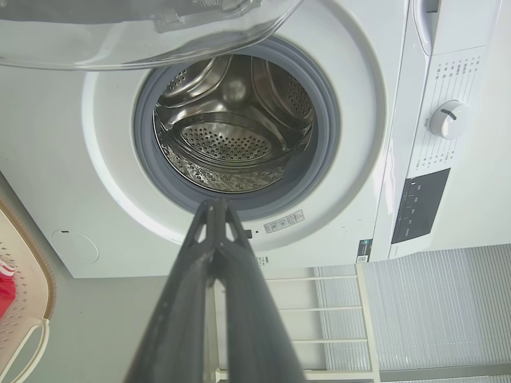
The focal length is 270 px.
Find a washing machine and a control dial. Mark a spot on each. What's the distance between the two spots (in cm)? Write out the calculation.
Washing machine: pixel (125, 142), depth ≈ 48.0 cm
Control dial: pixel (449, 120), depth ≈ 40.1 cm
Offset across the image ≈ 51.6 cm
Depth offset = 48.0 − 40.1 = 7.9 cm
Total distance = √(offset across the image² + depth offset²) = √(51.6² + 7.9²) = 52.2 cm
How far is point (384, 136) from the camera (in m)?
0.43
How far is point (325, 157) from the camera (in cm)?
46.8
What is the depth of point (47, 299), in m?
0.46
